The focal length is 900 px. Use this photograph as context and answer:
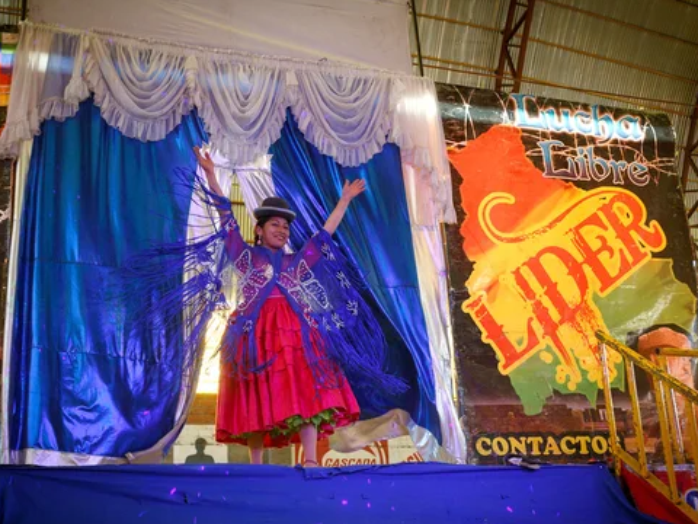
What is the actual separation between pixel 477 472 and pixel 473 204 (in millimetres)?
2391

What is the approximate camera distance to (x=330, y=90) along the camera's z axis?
5970 mm

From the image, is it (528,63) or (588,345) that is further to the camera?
(528,63)

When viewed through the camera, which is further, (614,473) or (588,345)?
(588,345)

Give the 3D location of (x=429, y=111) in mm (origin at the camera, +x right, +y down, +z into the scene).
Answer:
(552, -1031, 6164)

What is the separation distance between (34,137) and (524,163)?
3374 millimetres

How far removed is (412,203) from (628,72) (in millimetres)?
6977

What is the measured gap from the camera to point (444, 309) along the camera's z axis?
5.84 metres

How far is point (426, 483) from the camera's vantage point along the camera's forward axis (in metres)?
4.21

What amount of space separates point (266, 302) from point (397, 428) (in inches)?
46.7

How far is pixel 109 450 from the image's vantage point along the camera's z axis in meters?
4.76

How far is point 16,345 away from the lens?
15.7 ft

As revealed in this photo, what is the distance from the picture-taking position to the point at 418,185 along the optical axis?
6.05 meters

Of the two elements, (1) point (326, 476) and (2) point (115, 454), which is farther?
(2) point (115, 454)

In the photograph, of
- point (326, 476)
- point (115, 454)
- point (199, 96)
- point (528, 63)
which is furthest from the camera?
point (528, 63)

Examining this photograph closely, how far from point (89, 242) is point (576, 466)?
2927 millimetres

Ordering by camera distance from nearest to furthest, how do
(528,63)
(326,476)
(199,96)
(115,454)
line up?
(326,476)
(115,454)
(199,96)
(528,63)

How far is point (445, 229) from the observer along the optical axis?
618 cm

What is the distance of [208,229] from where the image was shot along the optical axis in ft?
17.5

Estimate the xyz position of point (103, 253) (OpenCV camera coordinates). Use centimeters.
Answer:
(-141, -5, 511)

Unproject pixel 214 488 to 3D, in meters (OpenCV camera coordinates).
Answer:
(-0.58, 0.98, 3.85)

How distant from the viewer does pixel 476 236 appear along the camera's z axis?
6187 millimetres

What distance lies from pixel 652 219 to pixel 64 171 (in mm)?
4170
